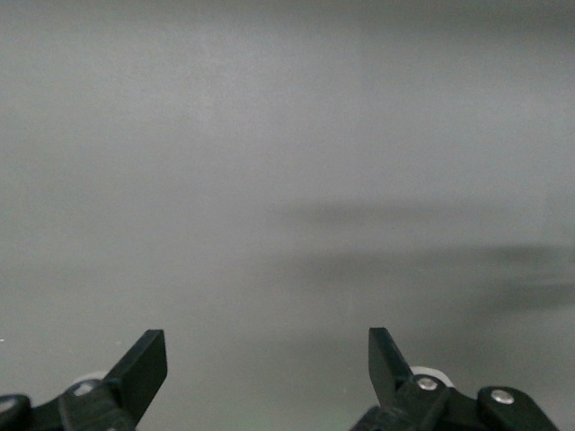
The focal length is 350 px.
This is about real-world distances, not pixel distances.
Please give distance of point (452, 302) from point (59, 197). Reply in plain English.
About 0.628 m, straight-line.

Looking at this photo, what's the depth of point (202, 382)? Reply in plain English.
0.591 m or so.

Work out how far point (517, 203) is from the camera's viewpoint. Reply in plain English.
0.523 m from the camera.

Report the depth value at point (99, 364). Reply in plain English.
About 0.579 m from the camera.

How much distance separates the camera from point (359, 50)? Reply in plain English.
Point (359, 50) sits about 0.468 m away.

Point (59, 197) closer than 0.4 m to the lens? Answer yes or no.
No.

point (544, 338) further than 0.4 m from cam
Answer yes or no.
Yes.

